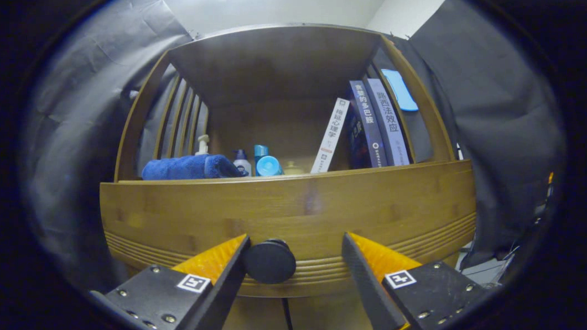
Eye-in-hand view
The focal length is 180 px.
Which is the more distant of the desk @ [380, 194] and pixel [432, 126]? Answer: Looks like pixel [432, 126].
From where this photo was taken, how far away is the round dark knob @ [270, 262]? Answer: Around 4.7in.
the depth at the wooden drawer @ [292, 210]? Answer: Estimated at 6.7in.
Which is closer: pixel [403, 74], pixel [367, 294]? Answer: Pixel [367, 294] is closer.
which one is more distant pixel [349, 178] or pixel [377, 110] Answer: The more distant is pixel [377, 110].
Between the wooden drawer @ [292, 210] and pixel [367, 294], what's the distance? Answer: It's about 4.5in.
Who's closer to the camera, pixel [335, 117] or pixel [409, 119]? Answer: The nearer one is pixel [335, 117].
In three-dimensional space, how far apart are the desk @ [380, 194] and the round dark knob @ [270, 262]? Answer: Estimated: 5.2in.
